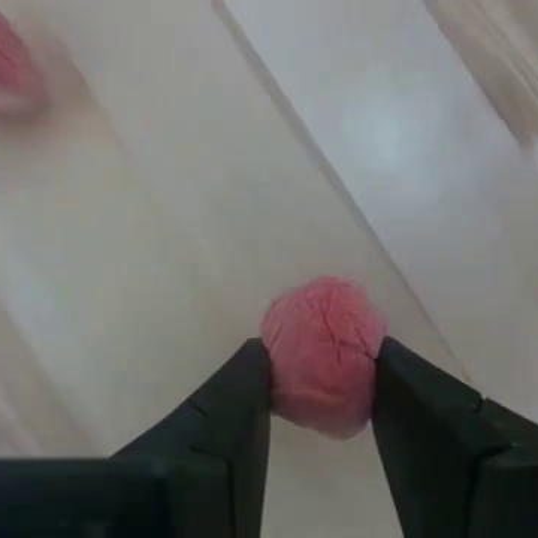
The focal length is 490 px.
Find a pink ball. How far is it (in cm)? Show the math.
Pixel: (322, 328)
Opposite edges: (305, 427), (333, 277)
Apparent span = √((333 − 305)² + (427 − 277)²) = 153 px
True span ≈ 3.3 cm
Depth = focal length × true span ÷ apparent span = 490 × 3.3 ÷ 153 = 10.6 cm
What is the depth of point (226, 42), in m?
0.134
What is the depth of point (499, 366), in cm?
12.6
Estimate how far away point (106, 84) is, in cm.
13.6
